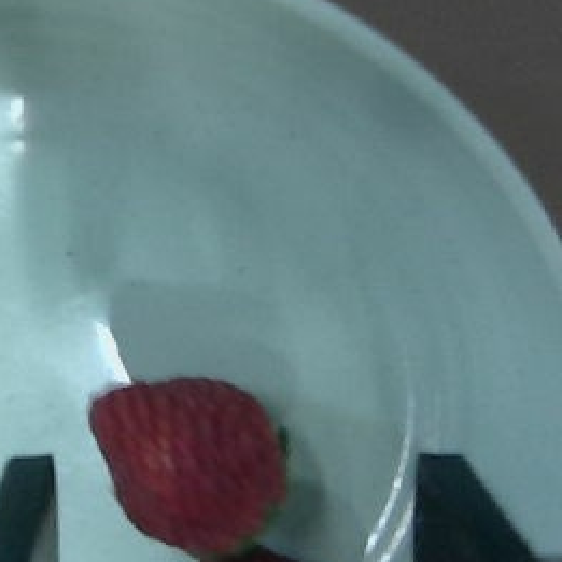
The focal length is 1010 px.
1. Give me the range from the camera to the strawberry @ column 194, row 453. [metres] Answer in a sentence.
The strawberry @ column 194, row 453 lies at roughly 0.194 m from the camera.
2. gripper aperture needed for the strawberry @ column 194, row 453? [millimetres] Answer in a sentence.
Width-wise, the strawberry @ column 194, row 453 comes in at 34 mm.
